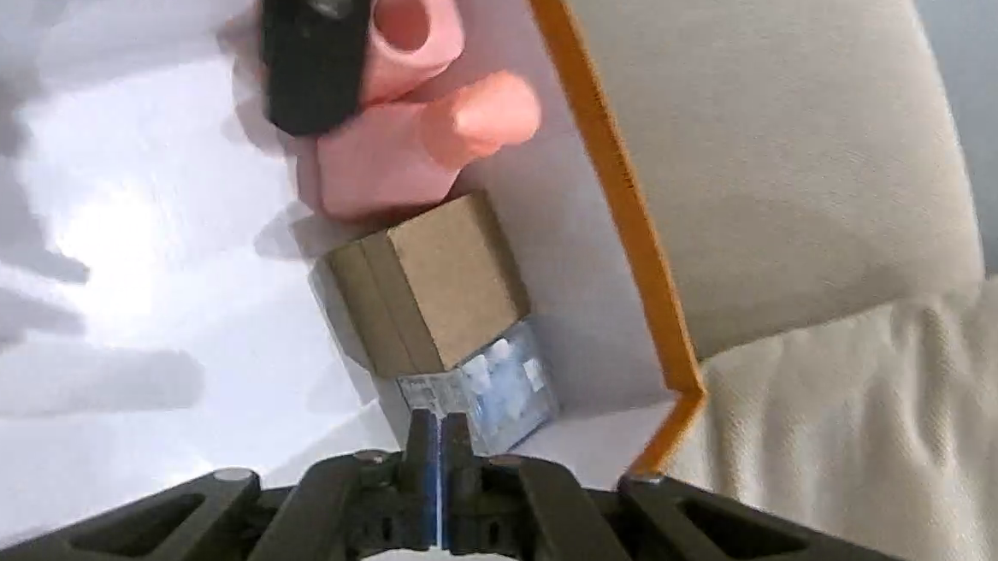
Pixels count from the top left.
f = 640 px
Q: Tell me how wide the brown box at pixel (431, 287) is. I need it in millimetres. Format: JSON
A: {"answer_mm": 64}
